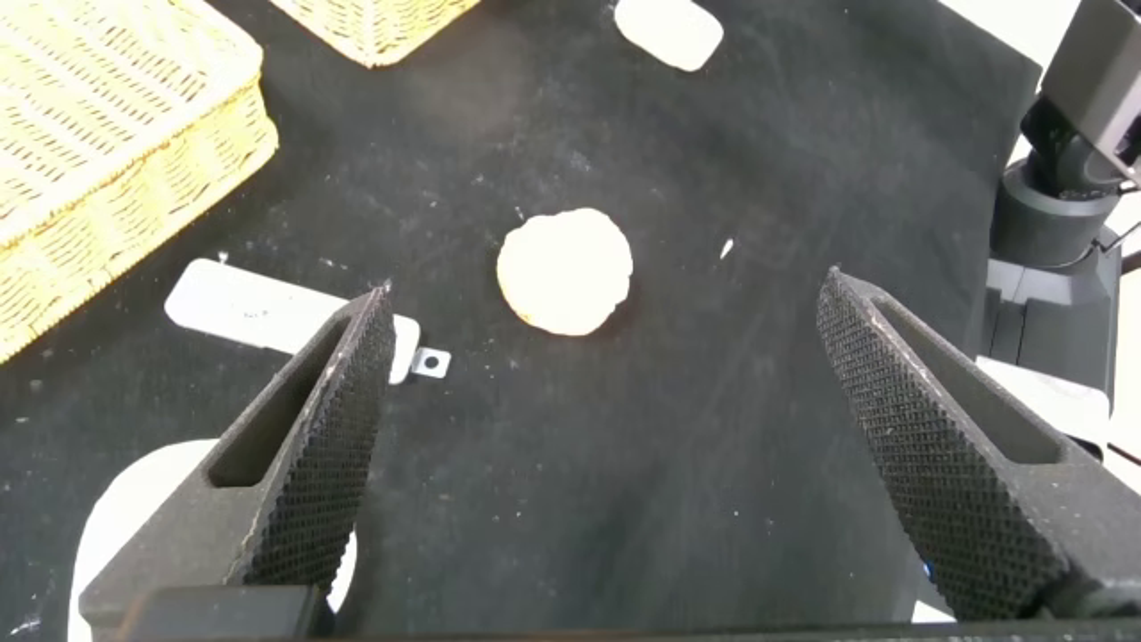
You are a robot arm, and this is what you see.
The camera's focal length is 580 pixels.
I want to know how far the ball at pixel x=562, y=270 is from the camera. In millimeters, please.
333 mm.
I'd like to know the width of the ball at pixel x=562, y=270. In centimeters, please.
7.9 cm.
